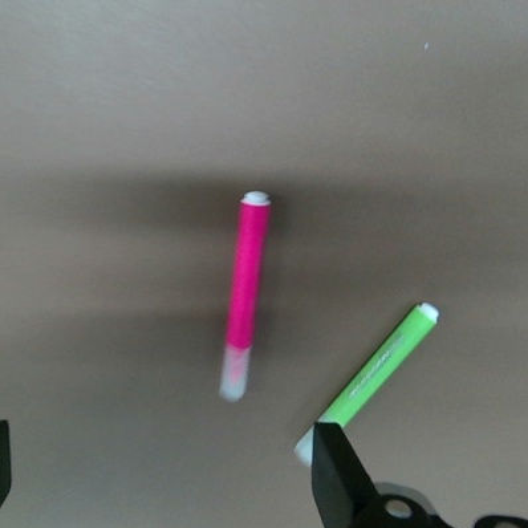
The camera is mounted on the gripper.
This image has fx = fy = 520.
1. I need the distance from the fingertips to the marker near (247, 287).
15.1 cm
